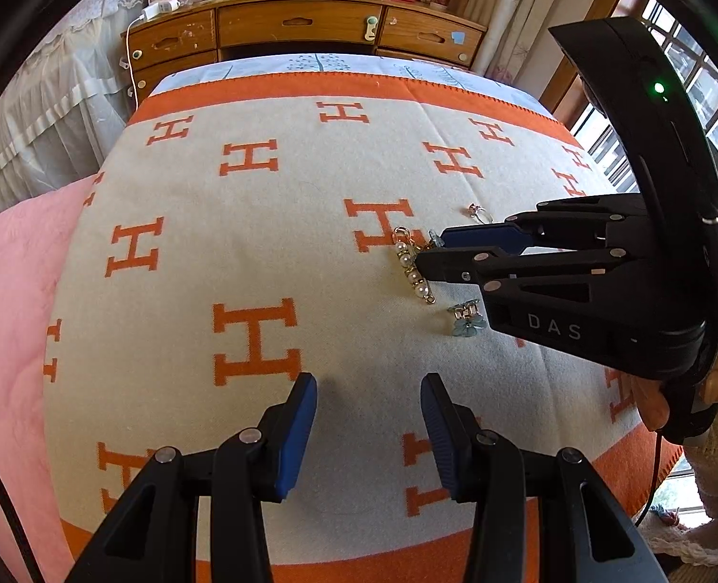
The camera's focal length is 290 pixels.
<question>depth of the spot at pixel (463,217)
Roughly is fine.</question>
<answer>Approx. 8 inches</answer>
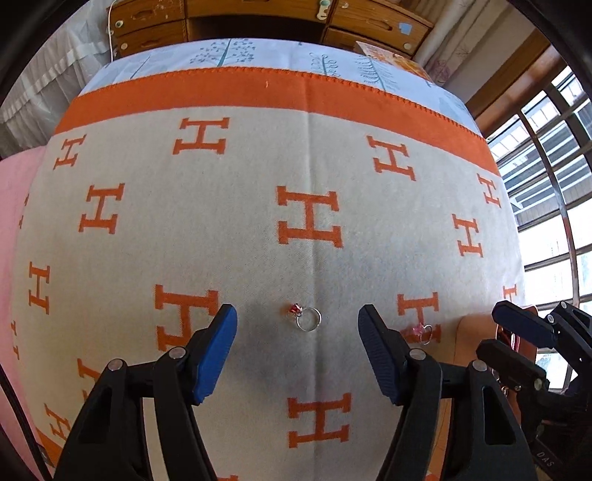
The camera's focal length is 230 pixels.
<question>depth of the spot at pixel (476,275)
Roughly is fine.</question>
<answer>Approx. 7 inches</answer>
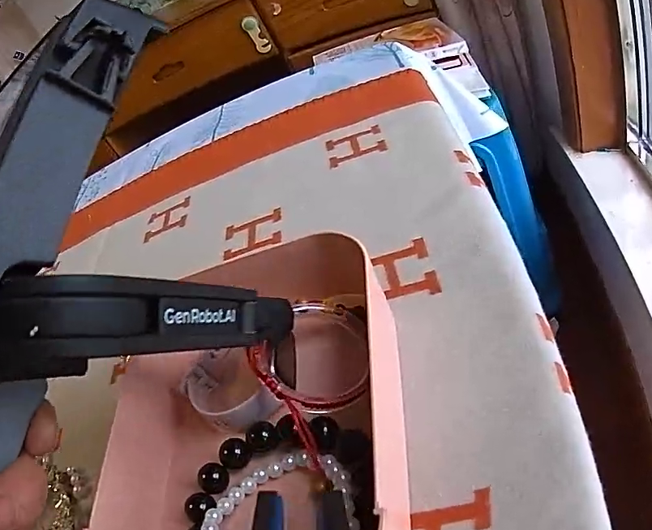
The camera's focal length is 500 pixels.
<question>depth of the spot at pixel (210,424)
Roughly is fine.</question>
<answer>Approx. 10 inches</answer>
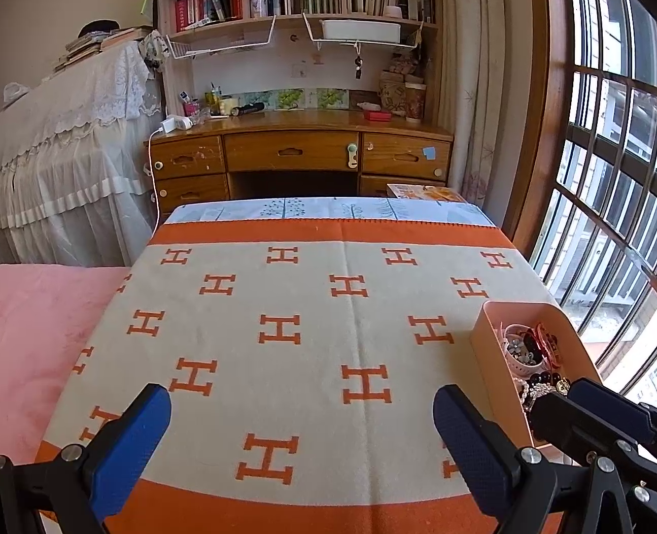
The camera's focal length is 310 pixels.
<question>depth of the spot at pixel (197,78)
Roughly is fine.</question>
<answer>Approx. 52 inches</answer>
